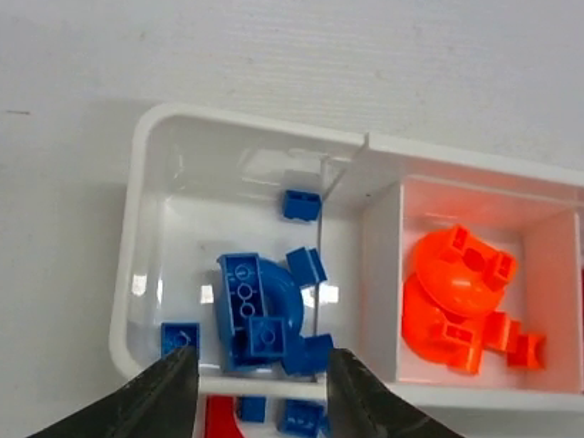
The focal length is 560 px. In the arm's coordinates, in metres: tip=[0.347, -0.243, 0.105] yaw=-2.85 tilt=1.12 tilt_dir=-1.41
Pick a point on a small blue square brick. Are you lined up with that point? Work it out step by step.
Small blue square brick: at (178, 334)
Spot straight below the gripper: (246, 371)
Offset right in the image ≈ -0.020 m
Offset up in the image ≈ 0.019 m
Image right, in the arm's axes = (cos(yaw), sin(yaw)) = (cos(-2.85), sin(-2.85)) = (-0.958, -0.287)
Image up, in the arm's axes = (-sin(yaw), cos(yaw)) = (0.287, -0.958)
Move = offset right × image right + offset up × image up = -0.020 × (-0.958, -0.287) + 0.019 × (0.287, -0.958) = (0.025, -0.012) m
New position = tip + move = (0.347, -0.243) + (0.025, -0.012) = (0.372, -0.255) m
Distance to move = √(0.025² + (-0.012)²) = 0.028 m
Lined up (within 0.02 m)? 0.028 ≥ 0.02, so no
